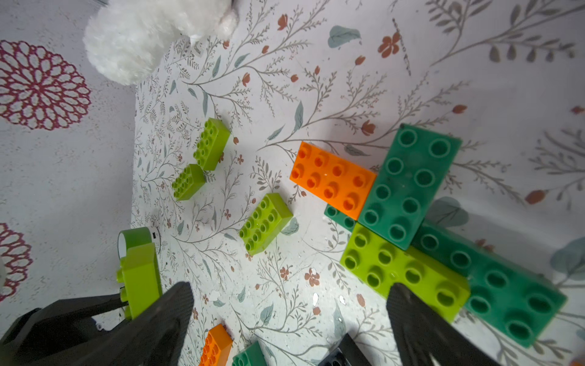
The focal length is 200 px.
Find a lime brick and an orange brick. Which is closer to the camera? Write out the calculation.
Lime brick: pixel (382, 264), depth ≈ 12.2 cm
Orange brick: pixel (340, 182), depth ≈ 14.4 cm
Compare the depths: 12.2 < 14.4
Answer: lime brick
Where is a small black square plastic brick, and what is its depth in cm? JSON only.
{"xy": [346, 355], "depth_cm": 16.3}
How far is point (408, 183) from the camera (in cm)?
11.7
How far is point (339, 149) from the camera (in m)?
0.187
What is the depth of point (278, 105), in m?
0.232
